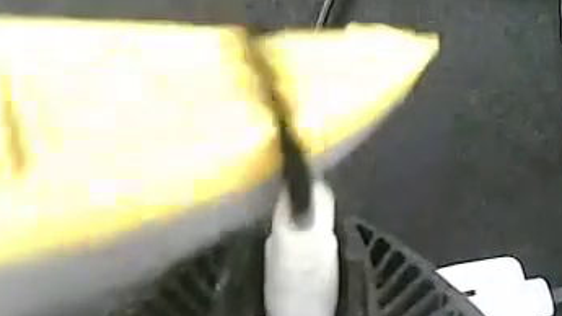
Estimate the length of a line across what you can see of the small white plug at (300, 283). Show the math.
True size ≈ 1.2 cm
Opposite edges: (264, 283), (338, 283)
Apparent size = 338 - 264 = 74 px
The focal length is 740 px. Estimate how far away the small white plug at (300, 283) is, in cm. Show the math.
Distance from the camera = focal length · true size / apparent size = 740 · 1.2 / 74 = 12.0 cm
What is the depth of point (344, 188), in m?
0.236
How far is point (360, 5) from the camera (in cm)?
25.1
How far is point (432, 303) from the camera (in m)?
0.108
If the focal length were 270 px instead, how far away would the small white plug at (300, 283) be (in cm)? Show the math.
Distance from the camera = focal length · true size / apparent size = 270 · 1.2 / 74 = 4.4 cm
